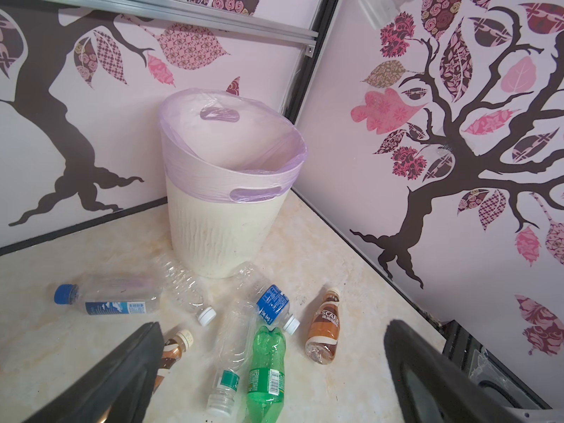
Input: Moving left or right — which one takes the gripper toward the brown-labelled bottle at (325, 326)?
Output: Right.
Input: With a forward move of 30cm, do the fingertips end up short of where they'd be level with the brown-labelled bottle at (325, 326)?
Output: No.
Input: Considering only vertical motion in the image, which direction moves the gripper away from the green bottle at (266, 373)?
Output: Up.
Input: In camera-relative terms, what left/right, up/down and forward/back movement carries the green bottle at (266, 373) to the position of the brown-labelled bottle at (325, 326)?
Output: Right by 11.7cm, up by 3.1cm and forward by 8.5cm.
